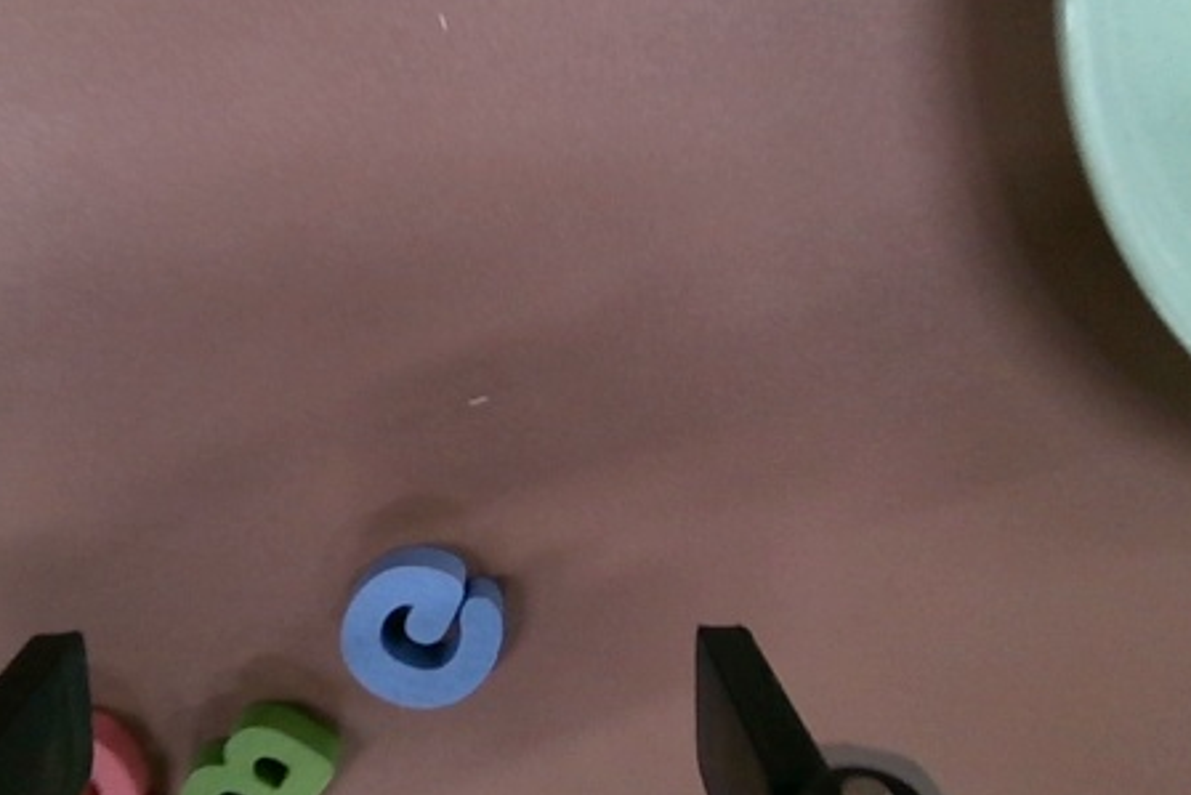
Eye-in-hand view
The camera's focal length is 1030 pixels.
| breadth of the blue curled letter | 3.2 cm |
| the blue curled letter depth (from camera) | 20.4 cm |
